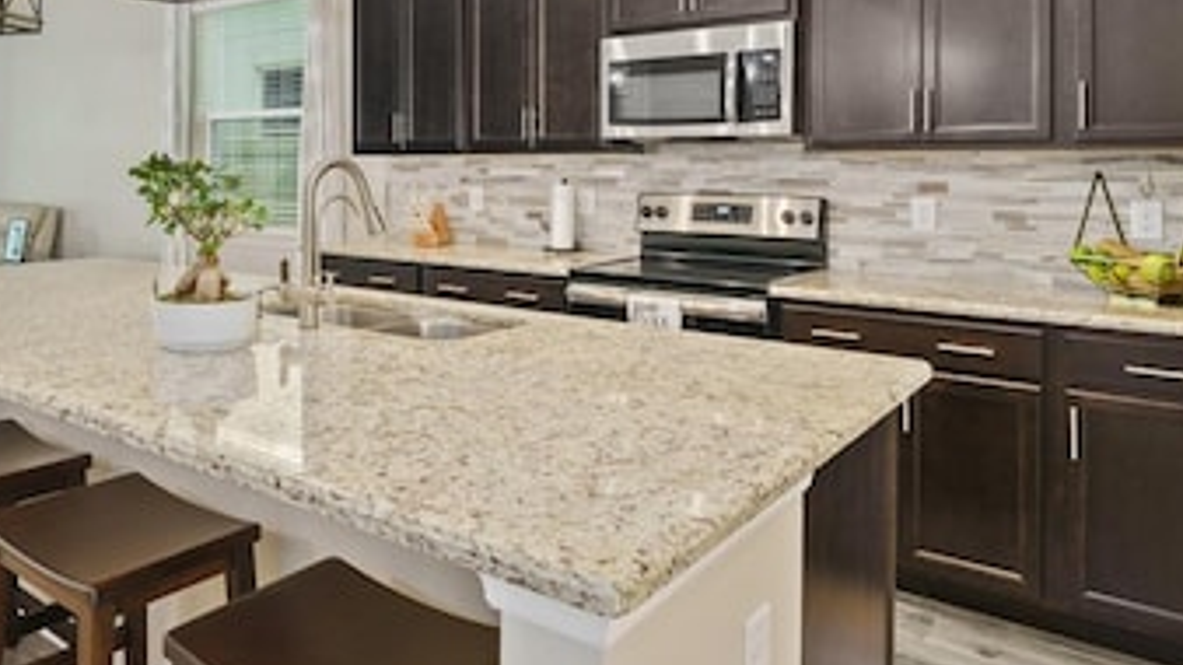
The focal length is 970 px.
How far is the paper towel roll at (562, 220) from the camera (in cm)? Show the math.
Endpoints: (562, 178), (562, 253)
Actual size ≈ 32.1 cm
Size in pixels = 253 − 178 = 75 px
Depth = focal length × actual size ÷ size in pixels = 970 × 32.1 ÷ 75 = 415.2 cm
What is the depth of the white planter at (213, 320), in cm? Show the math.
Endpoints: (154, 326), (259, 321)
Actual size ≈ 20.0 cm
Size in pixels = √((259 − 154)² + (326 − 321)²) = 105 px
Depth = focal length × actual size ÷ size in pixels = 970 × 20.0 ÷ 105 = 184.8 cm
